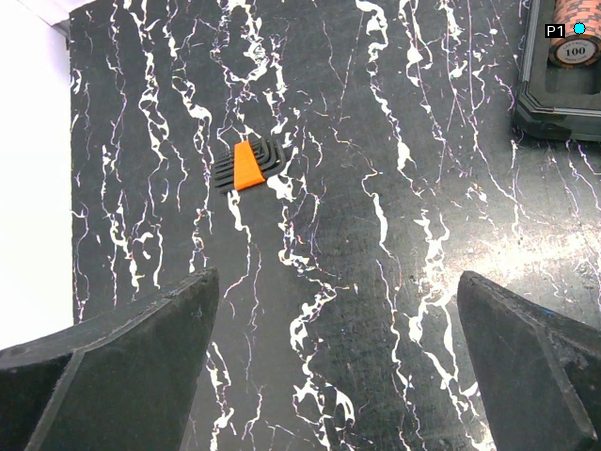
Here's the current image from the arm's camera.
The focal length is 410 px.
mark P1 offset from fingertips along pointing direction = 24cm.
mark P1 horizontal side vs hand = Right.
